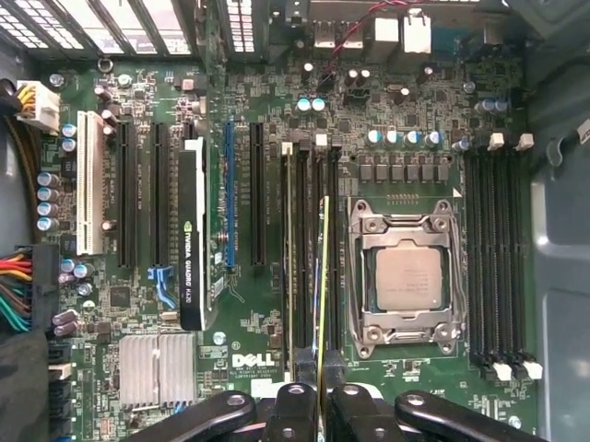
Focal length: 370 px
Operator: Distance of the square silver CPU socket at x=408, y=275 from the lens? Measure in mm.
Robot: 235 millimetres
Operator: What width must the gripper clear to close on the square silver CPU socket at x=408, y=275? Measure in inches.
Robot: 1.7 inches
